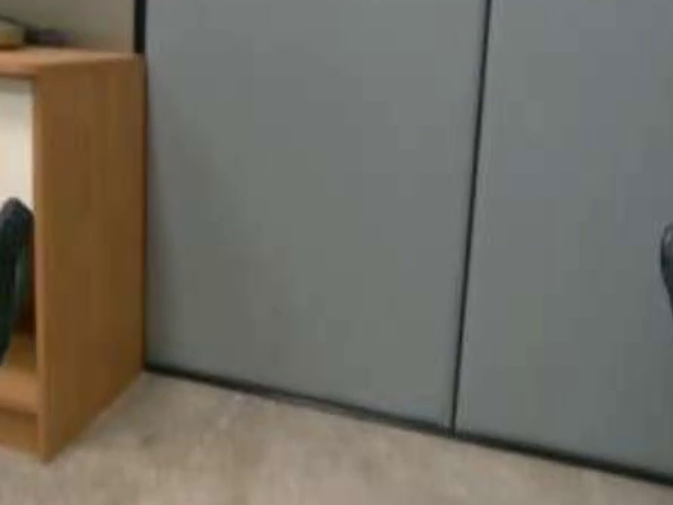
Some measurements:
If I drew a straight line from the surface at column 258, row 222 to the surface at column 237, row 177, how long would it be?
About 6.7 cm
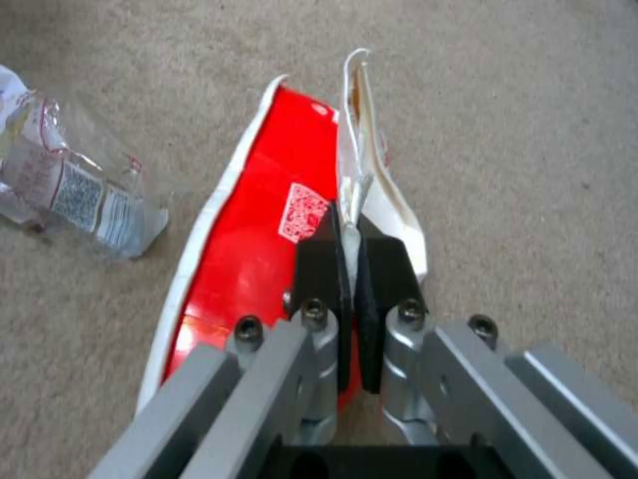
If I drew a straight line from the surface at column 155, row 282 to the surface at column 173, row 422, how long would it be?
About 9.7 cm
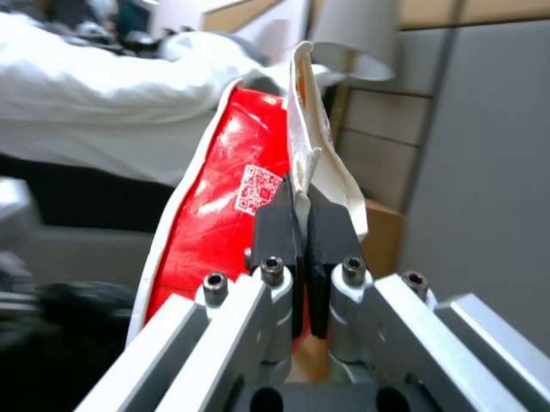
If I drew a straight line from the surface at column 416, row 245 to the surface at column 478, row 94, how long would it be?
About 38.0 cm
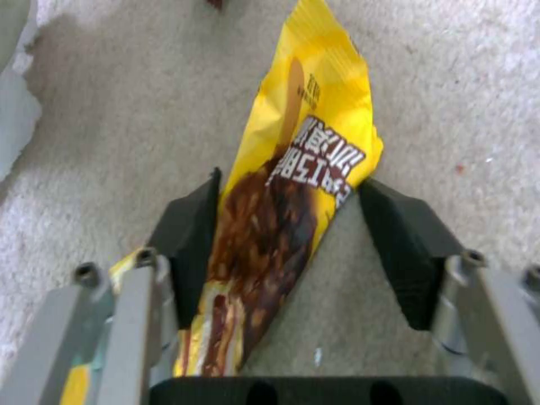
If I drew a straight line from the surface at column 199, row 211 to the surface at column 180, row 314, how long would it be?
About 2.8 cm
